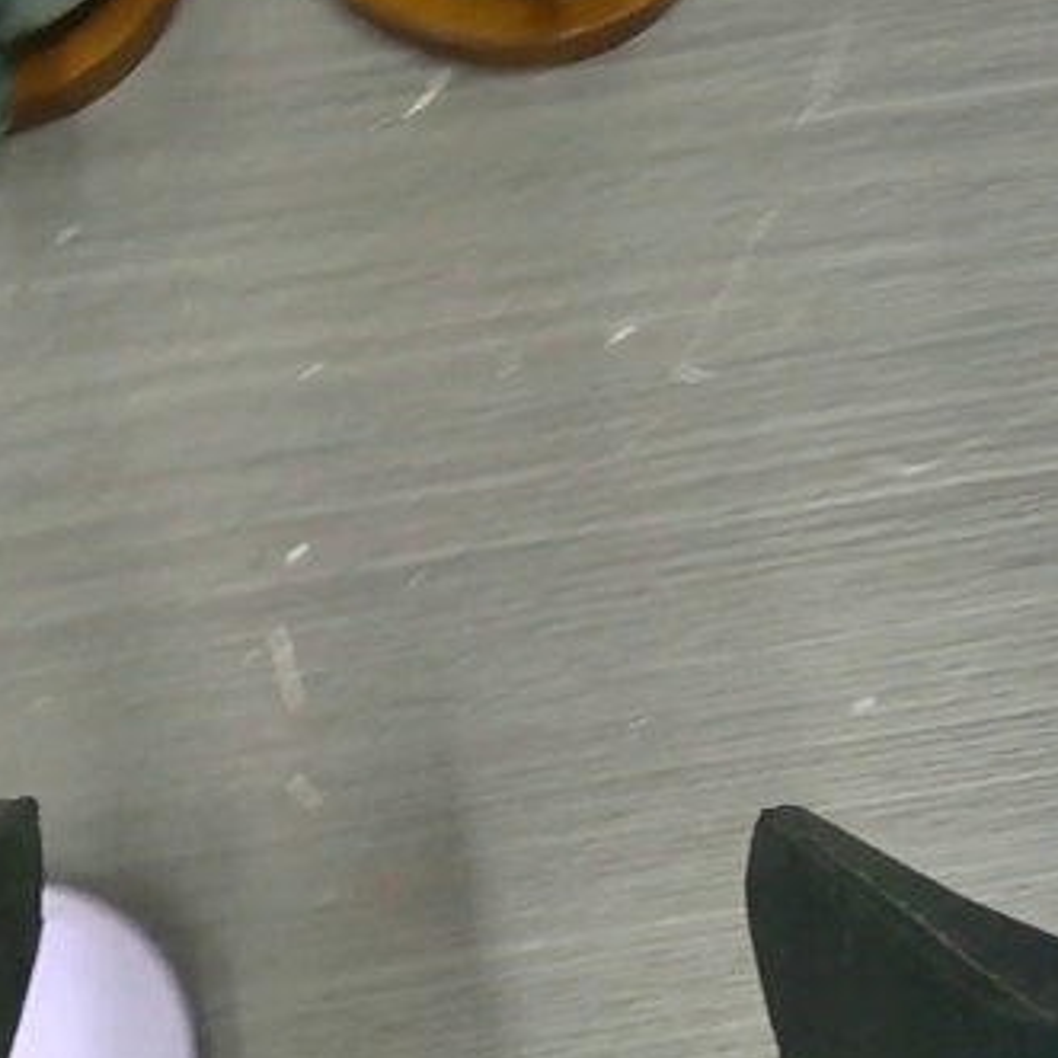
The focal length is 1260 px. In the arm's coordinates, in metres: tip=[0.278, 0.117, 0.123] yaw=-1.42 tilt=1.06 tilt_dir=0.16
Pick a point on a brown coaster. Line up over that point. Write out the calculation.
Brown coaster: at (81, 59)
Spot straight below the gripper: (409, 871)
Offset right in the picture: about -0.072 m
Offset up in the picture: about 0.177 m
Picture right, in the arm's axes = (cos(yaw), sin(yaw)) = (cos(-1.42), sin(-1.42)) = (0.150, -0.989)
Picture up, in the arm's axes = (-sin(yaw), cos(yaw)) = (0.989, 0.150)
Move = offset right * picture right + offset up * picture up = -0.072 * (0.150, -0.989) + 0.177 * (0.989, 0.150) = (0.164, 0.098) m
New position = tip + move = (0.278, 0.117) + (0.164, 0.098) = (0.442, 0.215) m
Length of the move = sqrt(0.164^2 + 0.098^2) = 0.191 m
Already lined up (within 0.02 m)? 0.191 >= 0.02, so no
